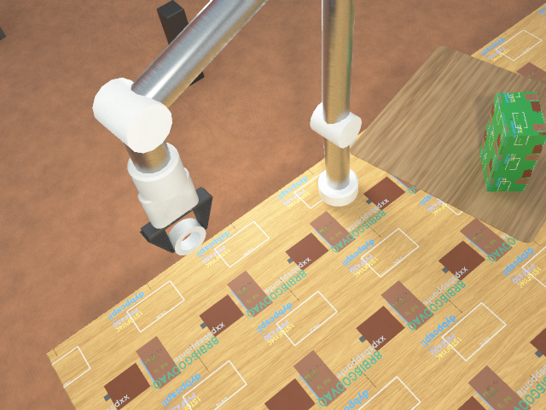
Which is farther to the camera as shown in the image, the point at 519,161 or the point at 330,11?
the point at 519,161

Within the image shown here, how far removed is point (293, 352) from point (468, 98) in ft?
2.091

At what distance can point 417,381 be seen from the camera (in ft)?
2.777

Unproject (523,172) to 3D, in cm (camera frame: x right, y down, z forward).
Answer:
(43.3, -5.5, 96.2)

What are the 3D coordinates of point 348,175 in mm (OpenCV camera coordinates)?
(135, -53, 997)

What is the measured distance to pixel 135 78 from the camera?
7.619 ft

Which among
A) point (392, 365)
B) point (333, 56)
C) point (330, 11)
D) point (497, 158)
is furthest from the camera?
point (497, 158)

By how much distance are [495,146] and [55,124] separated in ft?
5.919

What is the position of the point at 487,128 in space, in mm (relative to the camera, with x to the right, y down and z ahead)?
(386, -137, 1001)

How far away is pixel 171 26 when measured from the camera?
6.606ft

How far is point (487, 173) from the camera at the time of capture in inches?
39.60

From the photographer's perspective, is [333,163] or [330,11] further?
[333,163]

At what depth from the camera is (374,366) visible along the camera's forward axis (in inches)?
34.12

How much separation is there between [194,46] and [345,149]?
41.9 cm

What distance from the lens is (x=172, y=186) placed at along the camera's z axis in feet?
2.112

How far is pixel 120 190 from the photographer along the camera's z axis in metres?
1.998

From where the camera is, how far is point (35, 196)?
2031mm

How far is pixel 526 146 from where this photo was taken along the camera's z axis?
2.965 ft

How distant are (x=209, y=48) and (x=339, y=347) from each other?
529mm

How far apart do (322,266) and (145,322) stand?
1.053ft

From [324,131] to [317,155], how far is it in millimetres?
1097

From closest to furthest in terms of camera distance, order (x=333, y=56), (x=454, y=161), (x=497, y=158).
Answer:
(x=333, y=56) → (x=497, y=158) → (x=454, y=161)
